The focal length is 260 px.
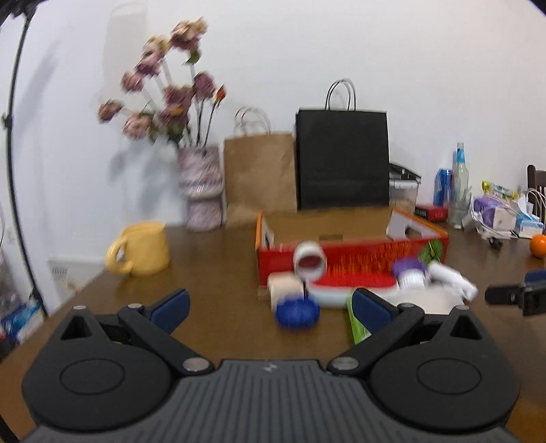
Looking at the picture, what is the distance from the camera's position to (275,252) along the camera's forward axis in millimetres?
361

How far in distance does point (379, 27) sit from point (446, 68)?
11.63 inches

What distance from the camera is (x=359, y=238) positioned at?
1.913ft

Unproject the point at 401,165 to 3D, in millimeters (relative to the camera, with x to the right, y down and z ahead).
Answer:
(433, -209, 758)

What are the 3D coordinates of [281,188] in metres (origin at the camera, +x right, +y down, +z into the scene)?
(0.026, -0.109, 0.710)

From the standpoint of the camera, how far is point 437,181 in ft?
2.458

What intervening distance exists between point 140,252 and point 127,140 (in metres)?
0.550

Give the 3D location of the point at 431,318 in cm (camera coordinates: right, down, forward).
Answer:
(6.4, 3.7, 8.3)

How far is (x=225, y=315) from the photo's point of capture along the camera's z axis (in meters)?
0.320

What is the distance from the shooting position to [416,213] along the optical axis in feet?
2.424

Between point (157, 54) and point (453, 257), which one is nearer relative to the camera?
point (453, 257)

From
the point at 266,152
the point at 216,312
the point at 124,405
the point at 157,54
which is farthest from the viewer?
the point at 266,152

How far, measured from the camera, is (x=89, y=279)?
899 millimetres

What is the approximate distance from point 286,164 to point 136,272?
18.83 inches

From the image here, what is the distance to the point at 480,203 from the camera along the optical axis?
56.9cm

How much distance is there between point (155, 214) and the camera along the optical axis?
2.721ft

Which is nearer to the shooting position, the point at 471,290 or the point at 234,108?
the point at 471,290

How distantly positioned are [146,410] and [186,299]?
9.3 centimetres

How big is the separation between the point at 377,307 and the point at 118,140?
95.2cm

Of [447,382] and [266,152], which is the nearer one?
[447,382]

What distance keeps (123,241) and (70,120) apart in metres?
0.784

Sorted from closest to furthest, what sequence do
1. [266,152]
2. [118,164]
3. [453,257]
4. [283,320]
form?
[283,320], [453,257], [266,152], [118,164]

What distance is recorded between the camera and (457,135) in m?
0.710
